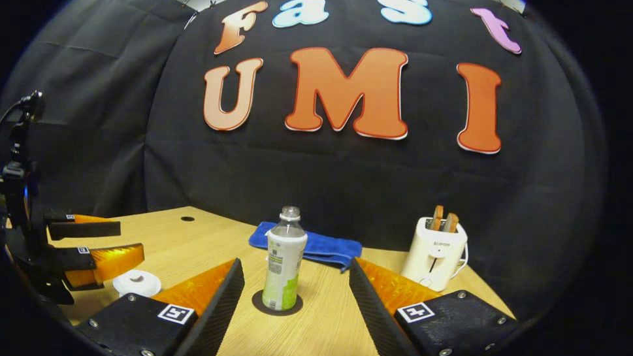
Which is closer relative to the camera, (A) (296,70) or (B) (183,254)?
(B) (183,254)

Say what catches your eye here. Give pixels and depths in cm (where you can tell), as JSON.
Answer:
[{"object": "bottle", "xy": [284, 266], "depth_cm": 25.9}, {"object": "lid", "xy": [136, 282]}, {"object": "coaster", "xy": [279, 312], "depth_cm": 27.0}]

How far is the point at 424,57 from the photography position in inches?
16.67

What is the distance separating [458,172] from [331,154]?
34.4 centimetres

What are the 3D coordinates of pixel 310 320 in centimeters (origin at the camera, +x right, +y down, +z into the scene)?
(-0.1, 25.9, 26.3)

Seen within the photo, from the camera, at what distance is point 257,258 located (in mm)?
455

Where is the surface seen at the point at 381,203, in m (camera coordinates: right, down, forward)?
(0.173, 0.076, 0.530)

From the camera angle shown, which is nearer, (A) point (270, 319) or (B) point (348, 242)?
(A) point (270, 319)

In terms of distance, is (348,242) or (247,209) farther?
(247,209)

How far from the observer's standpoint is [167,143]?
2.415 ft

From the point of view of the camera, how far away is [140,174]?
2.435 ft

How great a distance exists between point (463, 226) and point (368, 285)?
20.11 inches

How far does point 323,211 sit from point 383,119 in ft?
1.06

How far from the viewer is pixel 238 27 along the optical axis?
24.45 inches

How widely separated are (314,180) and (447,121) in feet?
1.32

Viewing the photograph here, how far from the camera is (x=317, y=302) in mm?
318

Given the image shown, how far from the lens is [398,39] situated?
43.9 cm

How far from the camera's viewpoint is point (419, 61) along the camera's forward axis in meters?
0.43
